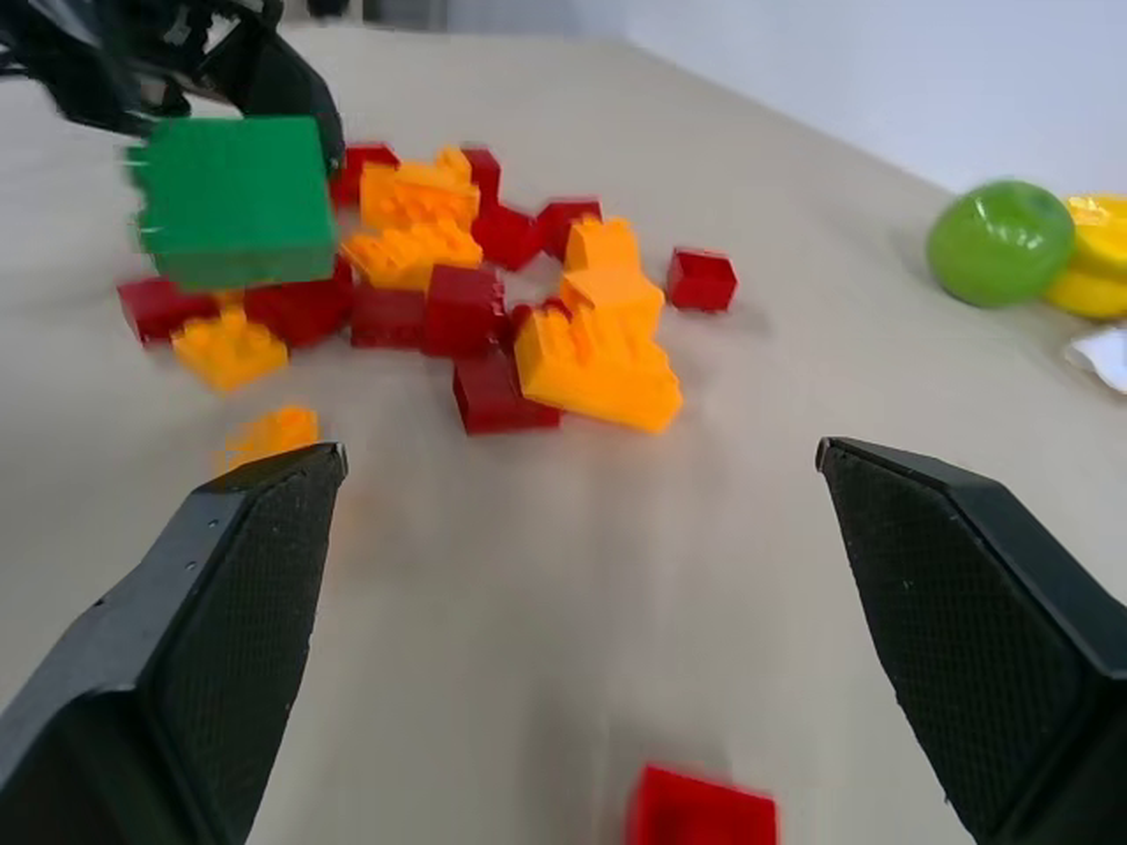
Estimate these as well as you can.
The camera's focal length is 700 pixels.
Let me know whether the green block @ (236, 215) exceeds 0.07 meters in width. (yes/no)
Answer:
No
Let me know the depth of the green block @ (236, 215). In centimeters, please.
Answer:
17.0 centimeters
